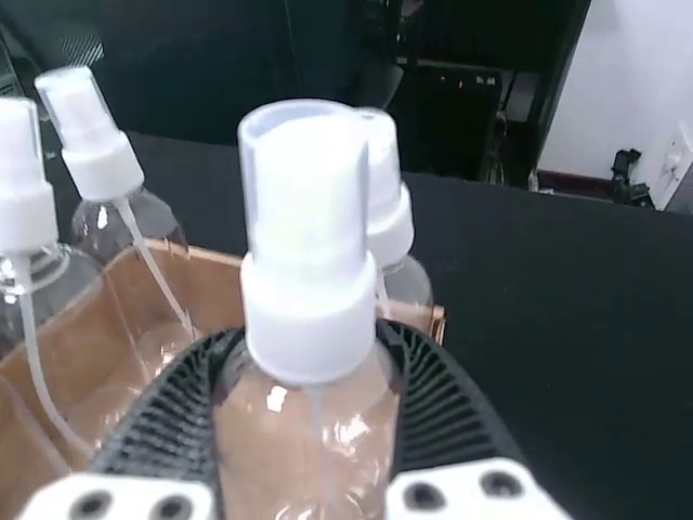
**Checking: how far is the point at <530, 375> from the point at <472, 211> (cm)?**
13.1cm

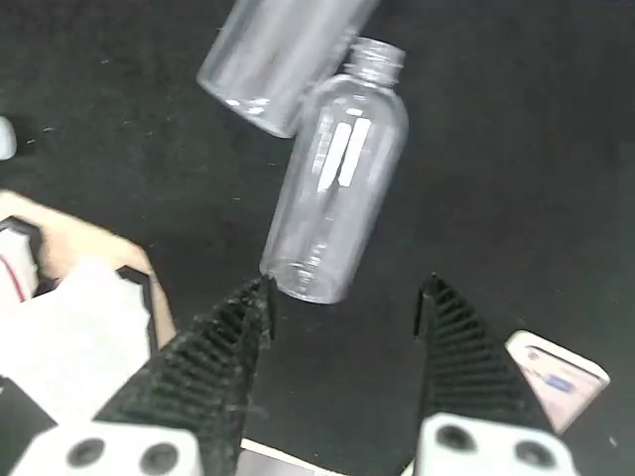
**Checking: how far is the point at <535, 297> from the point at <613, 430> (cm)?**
13.4cm

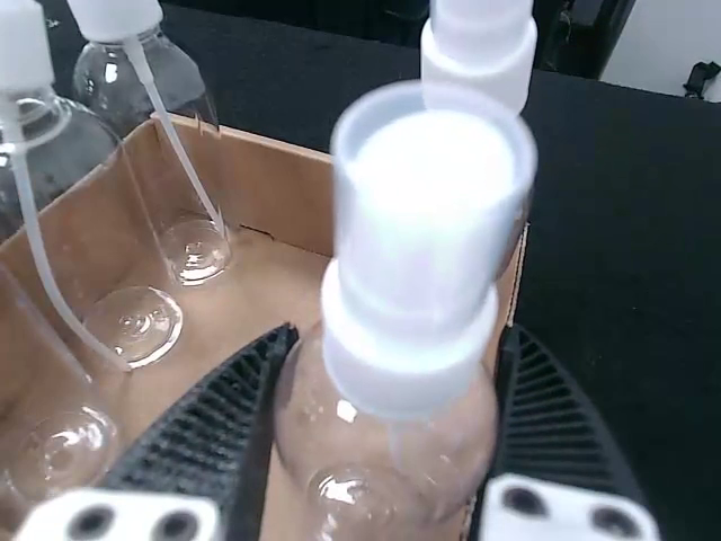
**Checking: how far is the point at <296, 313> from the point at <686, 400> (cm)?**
14.7cm

